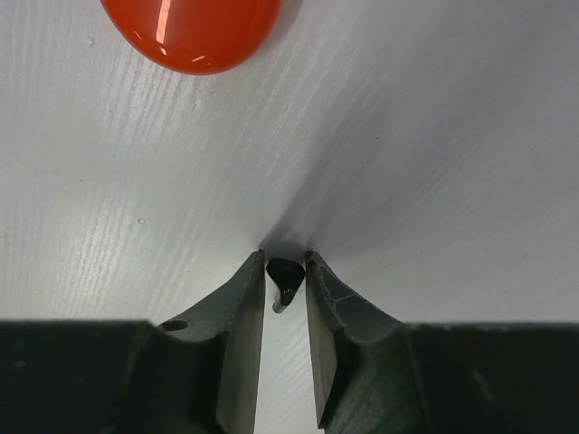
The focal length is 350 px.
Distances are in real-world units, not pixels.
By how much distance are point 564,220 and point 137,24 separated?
15.8 cm

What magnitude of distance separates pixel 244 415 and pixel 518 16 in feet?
0.418

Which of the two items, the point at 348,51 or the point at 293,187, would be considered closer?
the point at 348,51

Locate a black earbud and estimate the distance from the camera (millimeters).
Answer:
(282, 276), 145 millimeters

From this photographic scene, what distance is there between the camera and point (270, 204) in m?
0.138

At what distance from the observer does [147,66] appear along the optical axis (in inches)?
4.44

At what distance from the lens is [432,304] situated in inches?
6.32

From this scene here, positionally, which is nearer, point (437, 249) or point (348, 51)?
point (348, 51)

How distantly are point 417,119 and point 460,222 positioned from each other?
4.7cm

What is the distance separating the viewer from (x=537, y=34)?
10.1cm

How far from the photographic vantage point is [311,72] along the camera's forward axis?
4.37 inches

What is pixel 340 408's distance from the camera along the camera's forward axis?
6.6 centimetres

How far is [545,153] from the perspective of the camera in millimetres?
120

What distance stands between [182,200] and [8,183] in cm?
7.1

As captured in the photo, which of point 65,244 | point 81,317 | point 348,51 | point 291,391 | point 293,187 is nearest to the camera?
point 348,51

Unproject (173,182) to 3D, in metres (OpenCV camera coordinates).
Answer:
(-0.044, -0.014, 0.135)

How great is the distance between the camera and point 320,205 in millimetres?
137

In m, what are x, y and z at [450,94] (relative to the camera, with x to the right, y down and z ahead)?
(0.051, -0.039, 0.112)
